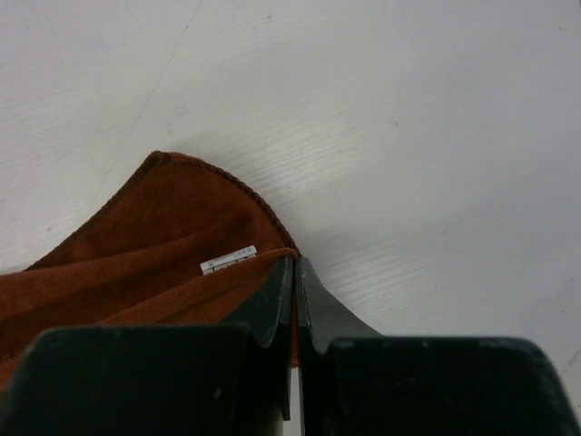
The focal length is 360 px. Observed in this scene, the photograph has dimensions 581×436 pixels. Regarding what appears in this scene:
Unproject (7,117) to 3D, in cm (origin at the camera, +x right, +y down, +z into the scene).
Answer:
(-17.0, -6.2, 20.6)

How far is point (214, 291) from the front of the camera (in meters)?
0.163

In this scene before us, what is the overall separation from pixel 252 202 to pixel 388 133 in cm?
9.1

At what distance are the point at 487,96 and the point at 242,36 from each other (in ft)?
0.492

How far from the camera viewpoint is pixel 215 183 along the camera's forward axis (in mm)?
196

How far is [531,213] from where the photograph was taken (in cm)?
21.5

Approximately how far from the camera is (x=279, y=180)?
211 mm

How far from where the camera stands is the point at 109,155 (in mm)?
208

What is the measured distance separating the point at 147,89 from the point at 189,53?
32mm

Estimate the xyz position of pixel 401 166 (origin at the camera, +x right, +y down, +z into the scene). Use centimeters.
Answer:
(6.2, -3.4, 21.2)

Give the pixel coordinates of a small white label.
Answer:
(229,260)

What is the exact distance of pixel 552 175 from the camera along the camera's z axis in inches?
8.46

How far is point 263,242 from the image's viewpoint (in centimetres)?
20.1

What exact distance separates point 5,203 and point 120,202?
73 mm

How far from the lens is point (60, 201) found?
8.19 inches
